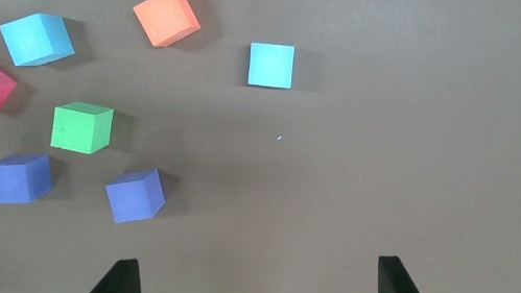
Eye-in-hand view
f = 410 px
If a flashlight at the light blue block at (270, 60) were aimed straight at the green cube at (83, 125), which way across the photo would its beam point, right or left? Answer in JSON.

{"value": "left"}

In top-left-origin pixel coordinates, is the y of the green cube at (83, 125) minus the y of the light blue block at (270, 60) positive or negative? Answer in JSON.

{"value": "positive"}

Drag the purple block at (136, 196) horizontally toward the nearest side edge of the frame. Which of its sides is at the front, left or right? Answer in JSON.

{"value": "left"}

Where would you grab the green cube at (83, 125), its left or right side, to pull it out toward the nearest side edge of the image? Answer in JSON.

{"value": "left"}

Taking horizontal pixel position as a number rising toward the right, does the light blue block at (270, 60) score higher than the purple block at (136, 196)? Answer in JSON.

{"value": "yes"}

